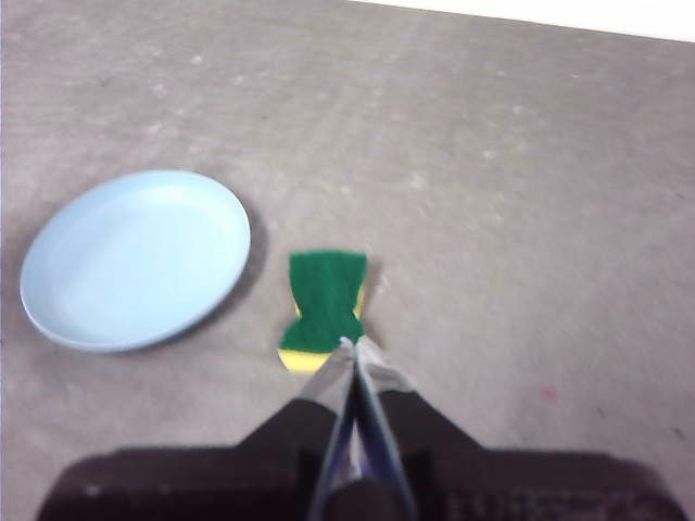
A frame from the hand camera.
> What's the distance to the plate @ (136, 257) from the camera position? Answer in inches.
17.9 in
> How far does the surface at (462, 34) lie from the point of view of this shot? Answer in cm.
66.8 cm
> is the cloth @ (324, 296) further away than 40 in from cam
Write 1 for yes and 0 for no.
0
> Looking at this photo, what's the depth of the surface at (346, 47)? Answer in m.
0.661 m
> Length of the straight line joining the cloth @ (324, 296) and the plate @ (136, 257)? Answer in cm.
19.1 cm
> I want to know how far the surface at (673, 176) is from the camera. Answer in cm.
49.6 cm
